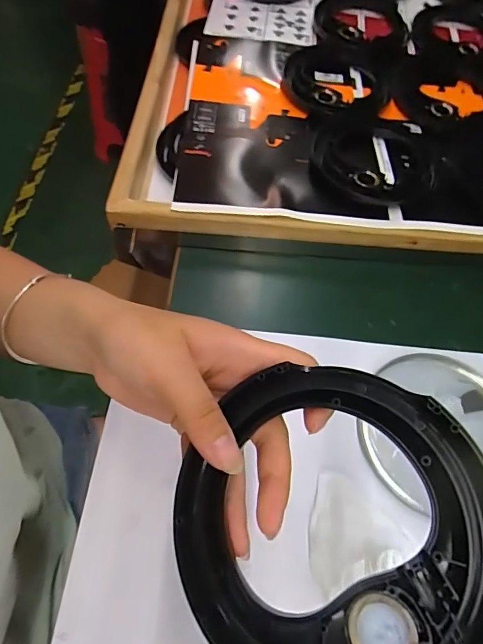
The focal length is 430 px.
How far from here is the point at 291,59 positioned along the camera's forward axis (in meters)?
0.53

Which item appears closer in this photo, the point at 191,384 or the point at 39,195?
the point at 191,384

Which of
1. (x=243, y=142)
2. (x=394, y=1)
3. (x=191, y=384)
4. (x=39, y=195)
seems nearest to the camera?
(x=191, y=384)

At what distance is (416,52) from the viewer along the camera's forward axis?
56.0 cm

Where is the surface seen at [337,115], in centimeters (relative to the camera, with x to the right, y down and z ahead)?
(10.8, -23.7, 47.3)

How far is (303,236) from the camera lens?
0.41 meters

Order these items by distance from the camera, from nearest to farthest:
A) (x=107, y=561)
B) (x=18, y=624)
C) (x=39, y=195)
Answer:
1. (x=107, y=561)
2. (x=18, y=624)
3. (x=39, y=195)

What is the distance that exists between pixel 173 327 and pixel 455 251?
33.2 centimetres

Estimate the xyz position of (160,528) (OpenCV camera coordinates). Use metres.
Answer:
(-0.058, 0.147, 0.314)

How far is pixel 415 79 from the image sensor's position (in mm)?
527

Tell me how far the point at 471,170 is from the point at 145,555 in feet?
1.54

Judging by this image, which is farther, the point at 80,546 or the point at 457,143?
the point at 457,143

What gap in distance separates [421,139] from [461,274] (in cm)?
16.8

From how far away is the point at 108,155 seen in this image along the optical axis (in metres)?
1.45

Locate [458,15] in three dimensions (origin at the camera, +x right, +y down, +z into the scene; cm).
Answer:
(31.1, -44.1, 59.1)

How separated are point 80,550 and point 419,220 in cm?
39.6

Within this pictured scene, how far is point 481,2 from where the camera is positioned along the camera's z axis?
61.0 centimetres

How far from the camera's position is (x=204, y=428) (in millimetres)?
196

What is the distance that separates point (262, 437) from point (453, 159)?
41.3 centimetres

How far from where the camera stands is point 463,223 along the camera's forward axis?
0.41 metres

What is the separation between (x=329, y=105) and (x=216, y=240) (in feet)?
0.72

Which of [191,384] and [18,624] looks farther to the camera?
[18,624]

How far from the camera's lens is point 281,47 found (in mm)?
553
